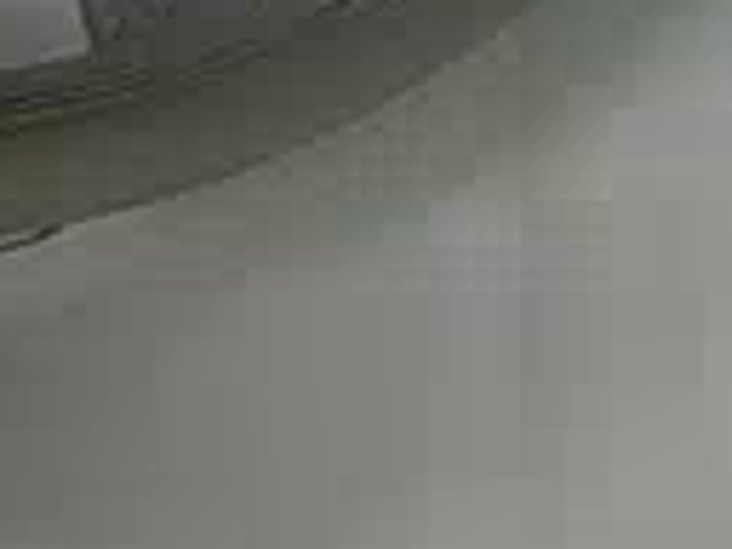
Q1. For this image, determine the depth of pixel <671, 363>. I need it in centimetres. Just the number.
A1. 19.8

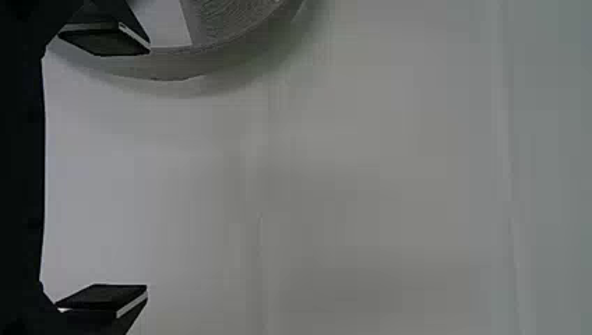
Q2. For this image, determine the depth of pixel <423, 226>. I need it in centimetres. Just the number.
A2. 30.9

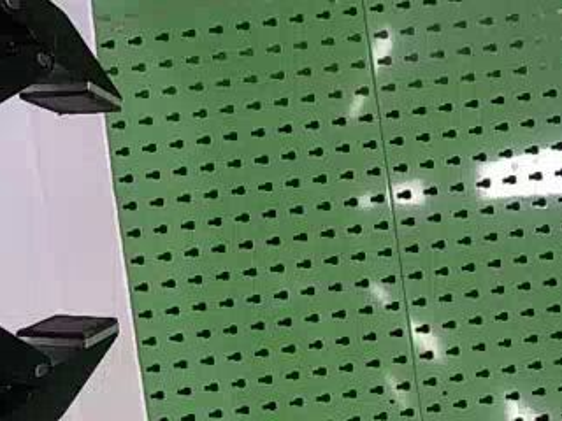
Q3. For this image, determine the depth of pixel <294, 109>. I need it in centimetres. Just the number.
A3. 69.4

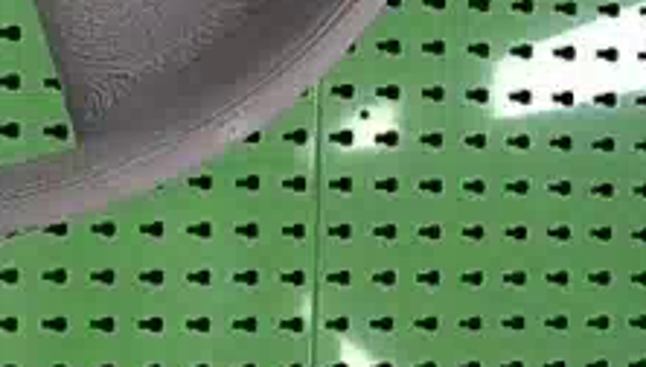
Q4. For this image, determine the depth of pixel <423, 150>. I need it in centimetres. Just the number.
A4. 70.7

